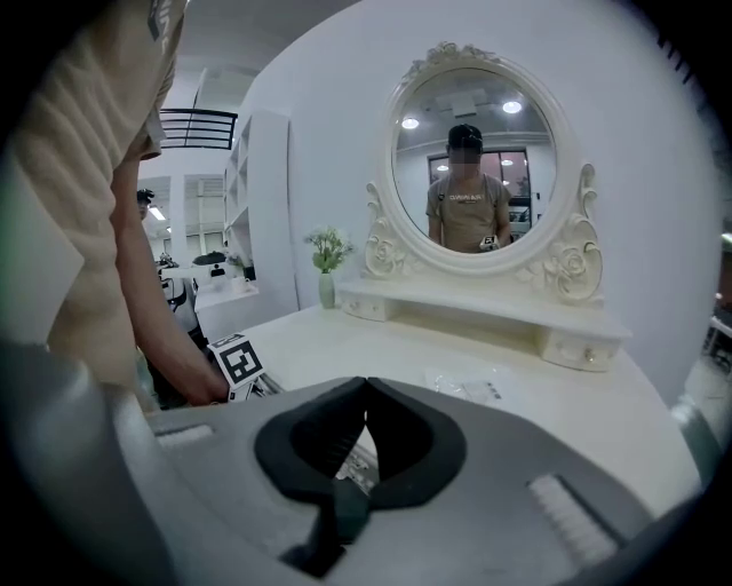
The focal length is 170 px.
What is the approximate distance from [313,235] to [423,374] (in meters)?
0.507

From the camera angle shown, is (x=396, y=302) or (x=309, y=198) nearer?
(x=396, y=302)

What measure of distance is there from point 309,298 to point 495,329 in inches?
37.98

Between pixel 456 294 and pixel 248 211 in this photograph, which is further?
pixel 248 211

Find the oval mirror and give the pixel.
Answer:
[476, 160]

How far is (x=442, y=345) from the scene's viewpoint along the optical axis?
14.09 inches

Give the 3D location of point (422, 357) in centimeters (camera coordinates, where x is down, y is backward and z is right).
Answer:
(13.2, -32.4, 11.3)

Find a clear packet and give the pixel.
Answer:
[476,386]

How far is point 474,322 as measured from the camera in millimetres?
403

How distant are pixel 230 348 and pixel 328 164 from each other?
830mm

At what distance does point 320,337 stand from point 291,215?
2.961 ft

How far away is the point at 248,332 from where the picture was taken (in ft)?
1.499

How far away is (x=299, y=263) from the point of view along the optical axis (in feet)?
3.434

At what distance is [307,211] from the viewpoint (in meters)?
0.869

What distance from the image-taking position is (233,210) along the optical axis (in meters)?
1.222

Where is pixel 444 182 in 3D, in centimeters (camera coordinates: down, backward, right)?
(-31.9, -43.0, 22.9)

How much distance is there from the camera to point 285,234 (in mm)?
1019

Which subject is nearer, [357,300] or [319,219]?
[357,300]

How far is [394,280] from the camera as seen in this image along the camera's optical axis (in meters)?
0.560
